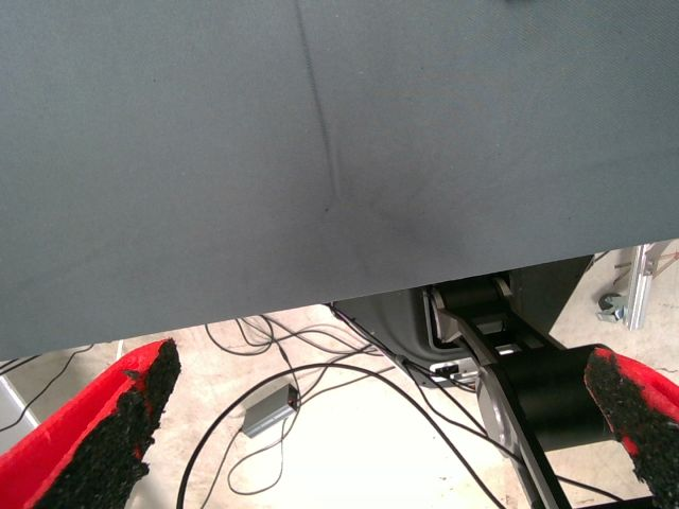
**What is the distance between the camera and the surface at 46,253 (cm)? Number only.**
26.3

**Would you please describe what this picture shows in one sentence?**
A flat dark grey surface fills the upper part of the view, with loose cables, a small grey box and black mechanical parts on or above a pale floor below it, and two red and black gripper fingers at the sides.

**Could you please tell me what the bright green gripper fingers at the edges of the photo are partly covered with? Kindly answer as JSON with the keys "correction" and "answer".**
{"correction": "The gripper fingers are red, not bright green.", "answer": "They are partly covered with a rough black material."}

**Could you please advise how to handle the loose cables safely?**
Lift gently; avoid snagging or pulling.

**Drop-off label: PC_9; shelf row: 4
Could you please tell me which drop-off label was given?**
The label is PC_9.

**Depth estimate for the floor near 318,425, please. (Unit: cm) Number only.**
148.4

**The surface at 82,132 — depth (cm)? Number only.**
23.2

